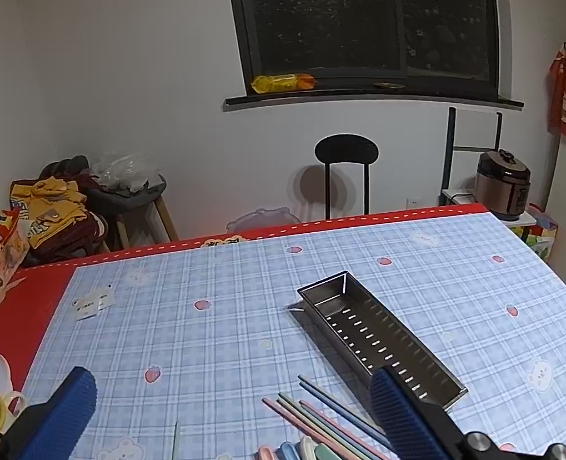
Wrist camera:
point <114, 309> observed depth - 56.7 cm
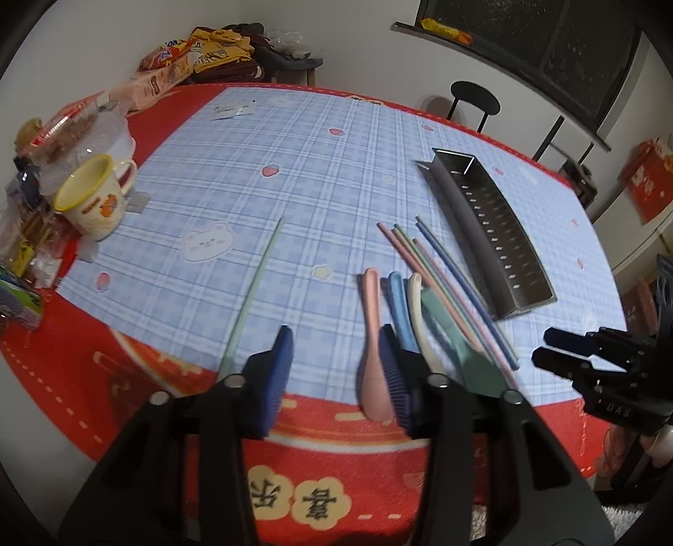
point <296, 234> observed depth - 29.0 cm
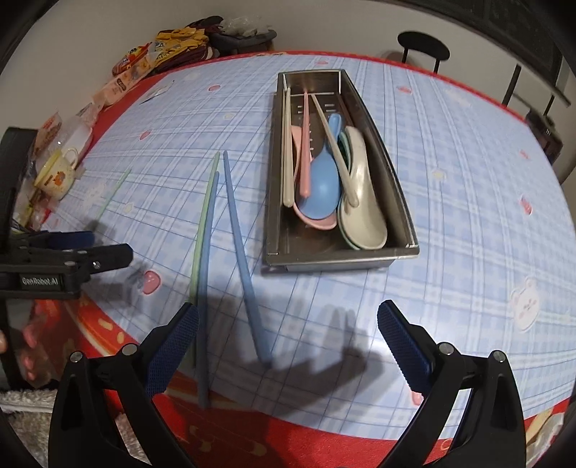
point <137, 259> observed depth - 19.4 cm
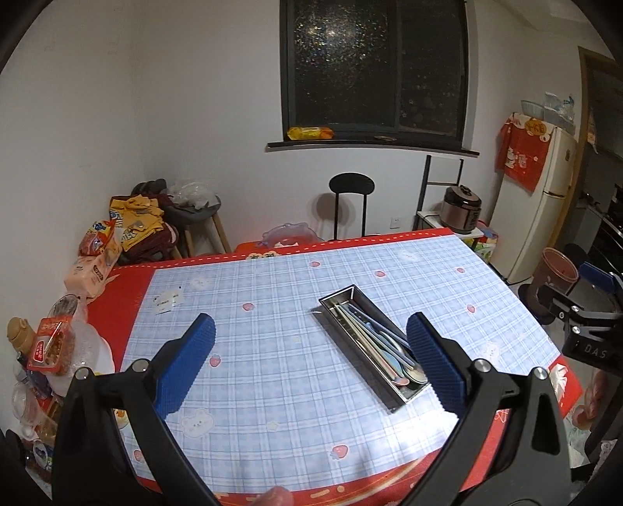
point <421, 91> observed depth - 128.0 cm
